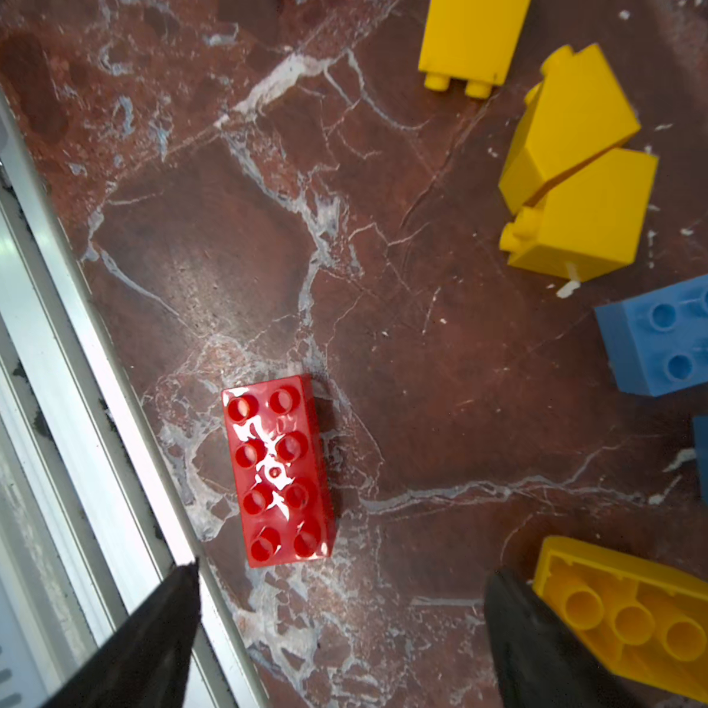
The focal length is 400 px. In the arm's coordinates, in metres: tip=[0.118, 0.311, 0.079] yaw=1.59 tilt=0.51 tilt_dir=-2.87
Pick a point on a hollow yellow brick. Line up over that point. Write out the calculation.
Hollow yellow brick: pixel (644, 618)
Spot straight below the gripper: (356, 493)
Error right in the image ≈ 0.097 m
Error up in the image ≈ -0.031 m
Image right, in the arm's axes = (cos(yaw), sin(yaw)) = (cos(1.59), sin(1.59)) = (-0.019, 1.000)
Image up, in the arm's axes = (-sin(yaw), cos(yaw)) = (-1.000, -0.019)
Move = error right × image right + error up × image up = 0.097 × (-0.019, 1.000) + (-0.031) × (-1.000, -0.019) = (0.029, 0.098) m
Goal = tip + move = (0.118, 0.311) + (0.029, 0.098) = (0.147, 0.409) m
Length of the move = √(0.029² + 0.098²) = 0.102 m
Lined up before the move (within 0.02 m)? 0.102 ≥ 0.02, so no
